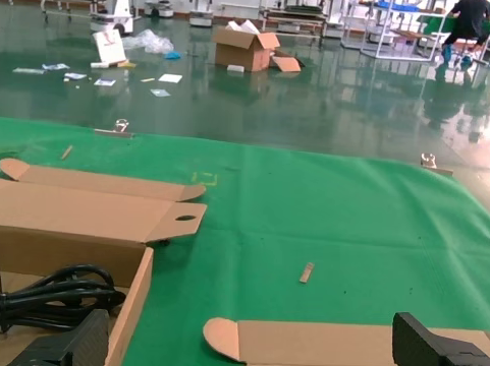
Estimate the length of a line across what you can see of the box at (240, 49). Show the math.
True span ≈ 57.4 cm
Edge pixels: (216, 47), (270, 53)
Apparent span = √((270 − 216)² + (53 − 47)²) = 54 px
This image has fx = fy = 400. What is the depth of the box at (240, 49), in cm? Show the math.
Depth = focal length × true span ÷ apparent span = 400 × 57.4 ÷ 54 = 425.2 cm
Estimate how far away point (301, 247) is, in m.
0.488
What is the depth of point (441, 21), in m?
5.162
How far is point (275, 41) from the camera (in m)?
4.269
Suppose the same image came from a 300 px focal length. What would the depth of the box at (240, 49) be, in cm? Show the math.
Depth = focal length × true span ÷ apparent span = 300 × 57.4 ÷ 54 = 318.9 cm
